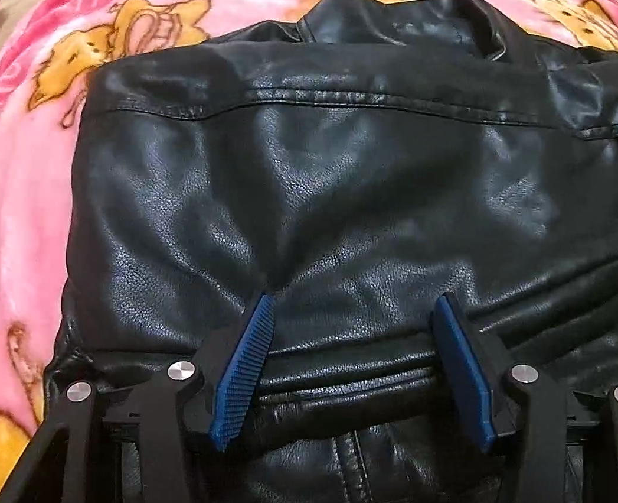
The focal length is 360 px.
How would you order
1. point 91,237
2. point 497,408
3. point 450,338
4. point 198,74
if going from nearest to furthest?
point 497,408, point 450,338, point 91,237, point 198,74

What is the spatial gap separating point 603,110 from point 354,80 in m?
0.162

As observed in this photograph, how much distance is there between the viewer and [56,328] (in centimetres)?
13.8

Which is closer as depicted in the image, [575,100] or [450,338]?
[450,338]

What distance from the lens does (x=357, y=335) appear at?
0.379 feet

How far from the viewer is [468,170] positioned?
0.461ft

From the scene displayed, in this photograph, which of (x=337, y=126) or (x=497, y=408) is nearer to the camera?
(x=497, y=408)

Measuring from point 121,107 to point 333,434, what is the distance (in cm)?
16.8

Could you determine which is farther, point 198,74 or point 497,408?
point 198,74

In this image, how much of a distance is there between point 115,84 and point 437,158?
0.553ft

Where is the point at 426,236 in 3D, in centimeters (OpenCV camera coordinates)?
(4.4, -0.5, 13.1)

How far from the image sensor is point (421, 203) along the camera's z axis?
0.445ft

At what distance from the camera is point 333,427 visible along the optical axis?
0.366 ft

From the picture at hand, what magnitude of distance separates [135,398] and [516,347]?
12.5 cm

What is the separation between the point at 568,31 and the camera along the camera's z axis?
0.281 m

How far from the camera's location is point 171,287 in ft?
0.389

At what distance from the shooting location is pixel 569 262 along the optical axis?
0.385 ft

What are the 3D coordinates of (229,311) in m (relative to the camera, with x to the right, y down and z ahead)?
(-0.027, 0.020, 0.119)

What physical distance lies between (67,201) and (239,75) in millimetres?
123

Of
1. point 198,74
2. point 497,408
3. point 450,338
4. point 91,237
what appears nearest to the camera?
point 497,408

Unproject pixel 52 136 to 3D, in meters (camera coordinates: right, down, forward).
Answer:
(-0.189, -0.075, 0.205)

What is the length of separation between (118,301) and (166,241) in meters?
0.028

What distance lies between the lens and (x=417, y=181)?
13.6 centimetres
